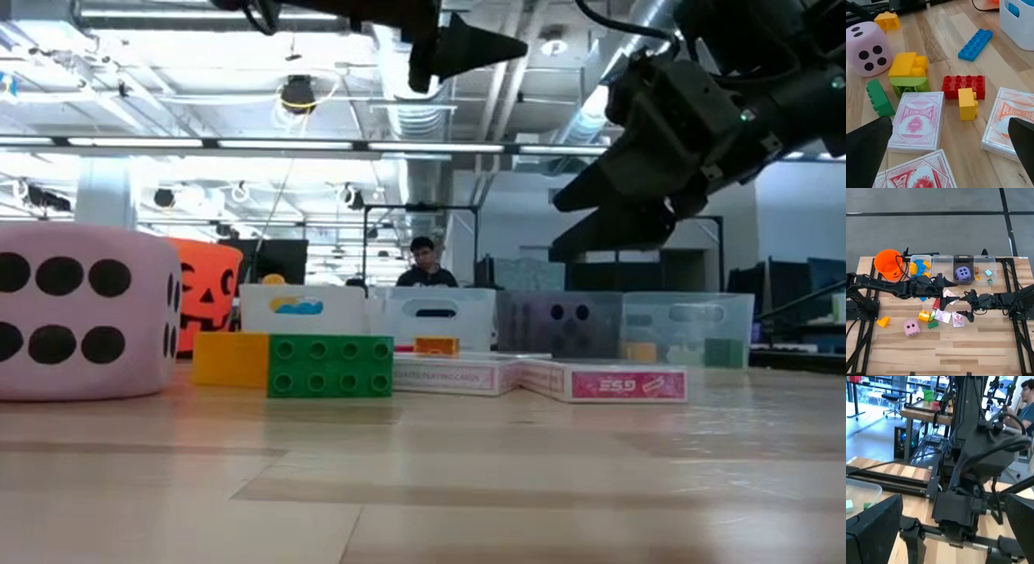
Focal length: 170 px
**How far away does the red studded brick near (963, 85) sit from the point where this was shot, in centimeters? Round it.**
26 centimeters

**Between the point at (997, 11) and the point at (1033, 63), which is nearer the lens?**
The point at (1033, 63)

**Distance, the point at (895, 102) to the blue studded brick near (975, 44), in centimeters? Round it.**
19 centimeters

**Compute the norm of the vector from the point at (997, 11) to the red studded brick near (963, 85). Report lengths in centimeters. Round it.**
29 centimeters

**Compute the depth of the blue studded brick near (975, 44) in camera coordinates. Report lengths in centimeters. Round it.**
34 centimeters

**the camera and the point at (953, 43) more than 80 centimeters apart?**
No

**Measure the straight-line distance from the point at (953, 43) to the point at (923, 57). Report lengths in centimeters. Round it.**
10 centimeters

